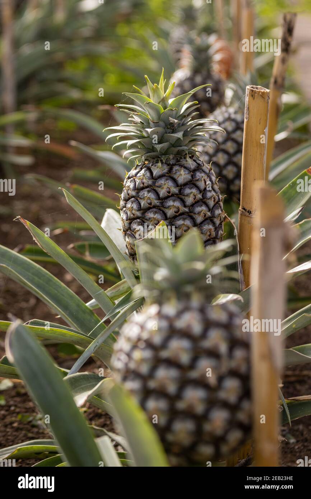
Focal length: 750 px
width of the pineapple located at (187, 357)?

12.4 centimetres.

width of the pineapple crown located at (161, 124)?

13.5 centimetres.

Need the farther of the pineapple located at (187, 357) and the pineapple crown located at (161, 124) from the camera.

The pineapple crown.

Longest visible extent of the pineapple located at (187, 357)?

20.6 centimetres.

distance camera the bamboo stake located at (247, 190)

91.3 centimetres.

